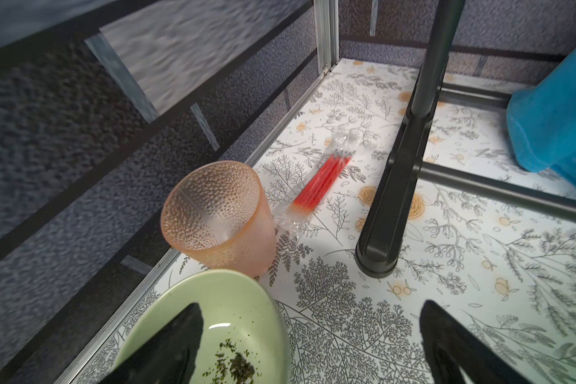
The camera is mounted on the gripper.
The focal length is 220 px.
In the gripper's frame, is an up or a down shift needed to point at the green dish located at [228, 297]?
Move down.
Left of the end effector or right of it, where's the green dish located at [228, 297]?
That's left.
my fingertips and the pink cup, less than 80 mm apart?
No.
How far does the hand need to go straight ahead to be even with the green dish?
Roughly 64 mm.
